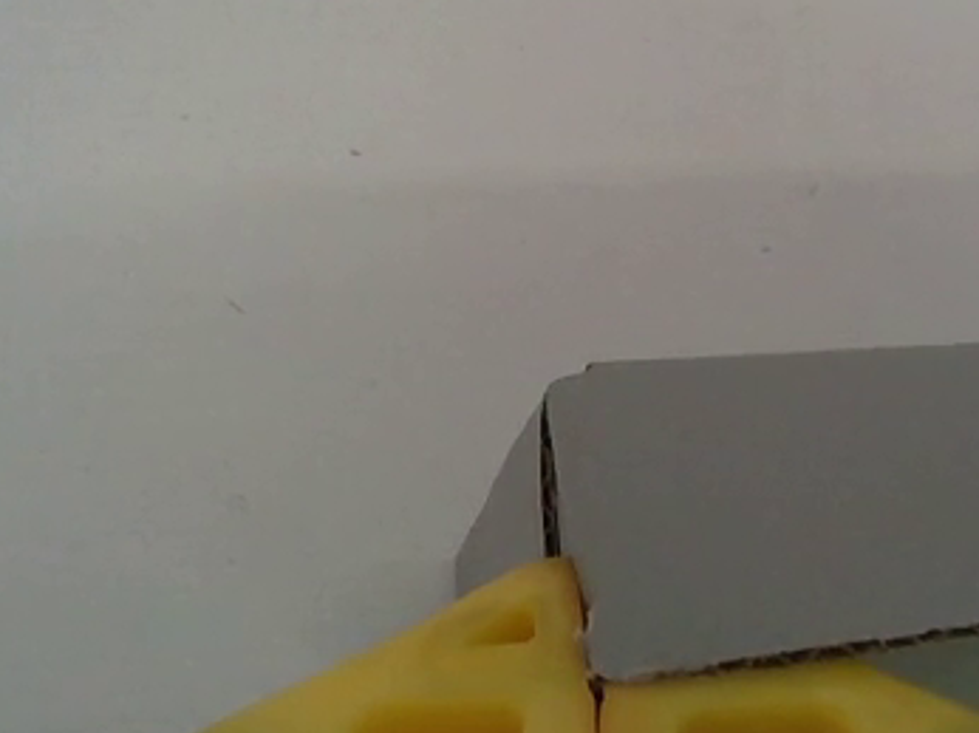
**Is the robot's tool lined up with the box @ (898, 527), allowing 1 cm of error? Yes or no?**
No

